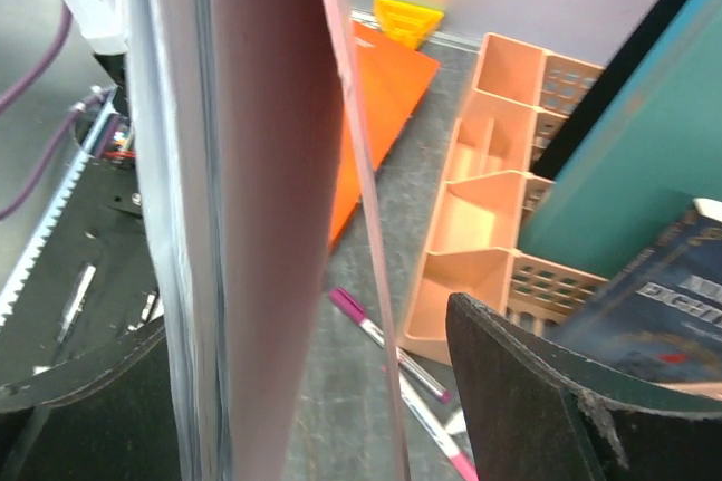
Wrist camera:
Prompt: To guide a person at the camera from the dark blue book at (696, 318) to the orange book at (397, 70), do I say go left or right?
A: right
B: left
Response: B

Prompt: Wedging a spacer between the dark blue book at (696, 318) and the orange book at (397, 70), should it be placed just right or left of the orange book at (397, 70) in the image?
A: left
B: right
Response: B

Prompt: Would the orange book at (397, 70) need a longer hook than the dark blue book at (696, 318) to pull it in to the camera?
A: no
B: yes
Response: B

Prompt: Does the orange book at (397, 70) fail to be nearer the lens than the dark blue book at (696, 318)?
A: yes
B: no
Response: A

